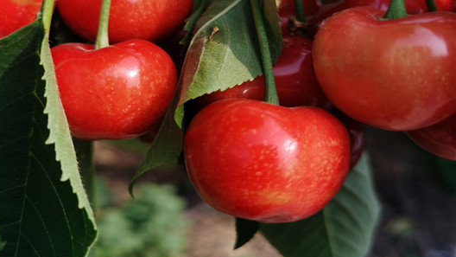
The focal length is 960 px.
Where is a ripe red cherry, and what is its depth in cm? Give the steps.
Pixel: (265, 158)
Opposite edges: (184, 151), (348, 167)
Size in pixels = sqrt((348 - 184)**2 + (167 - 151)**2) = 165 px
Real size ~ 2.6 cm
Distance from the camera = focal length * real size / size in pixels = 960 * 2.6 / 165 = 15.1 cm
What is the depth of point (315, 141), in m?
0.15
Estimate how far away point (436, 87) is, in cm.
14.3
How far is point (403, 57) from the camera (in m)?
0.14
